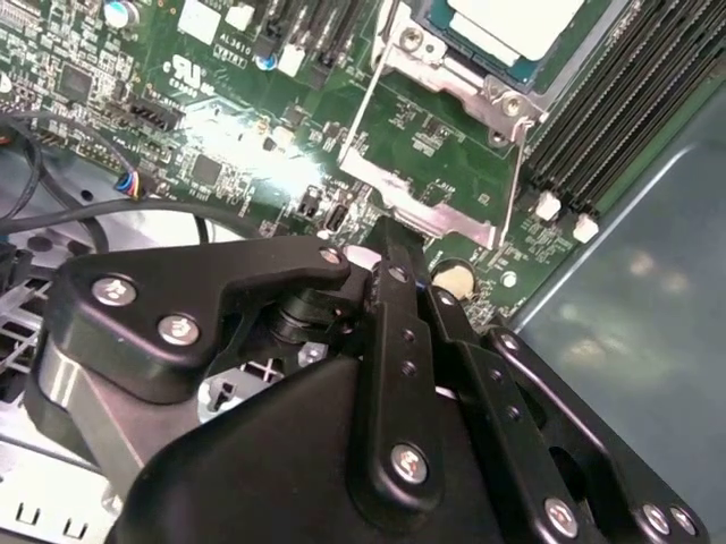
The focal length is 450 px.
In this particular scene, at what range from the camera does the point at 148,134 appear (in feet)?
0.620

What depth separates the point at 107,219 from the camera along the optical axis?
0.731ft

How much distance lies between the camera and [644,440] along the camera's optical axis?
0.256 metres

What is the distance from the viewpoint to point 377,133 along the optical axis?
0.187 meters

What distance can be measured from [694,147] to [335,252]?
15.6cm

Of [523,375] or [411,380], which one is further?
[523,375]

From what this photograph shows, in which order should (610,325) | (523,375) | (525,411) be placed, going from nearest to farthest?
(525,411) < (523,375) < (610,325)

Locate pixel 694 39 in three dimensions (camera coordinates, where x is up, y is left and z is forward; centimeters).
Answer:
(8.6, -12.5, 16.7)

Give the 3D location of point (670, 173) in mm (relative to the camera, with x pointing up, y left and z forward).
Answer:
(39, -127, 182)

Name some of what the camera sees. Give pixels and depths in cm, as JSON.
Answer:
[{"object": "cpu", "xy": [512, 20], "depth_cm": 15.9}, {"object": "socket", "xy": [454, 87], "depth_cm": 17.3}]

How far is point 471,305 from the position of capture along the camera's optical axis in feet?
0.751

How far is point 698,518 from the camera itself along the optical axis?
0.283 ft

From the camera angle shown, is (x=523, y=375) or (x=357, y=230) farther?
(x=357, y=230)

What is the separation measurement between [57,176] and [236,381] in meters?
0.143

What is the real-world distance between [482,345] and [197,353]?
0.262 feet

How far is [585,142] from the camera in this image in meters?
0.184

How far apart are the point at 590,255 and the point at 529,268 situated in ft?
0.092

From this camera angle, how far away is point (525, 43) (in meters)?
0.163
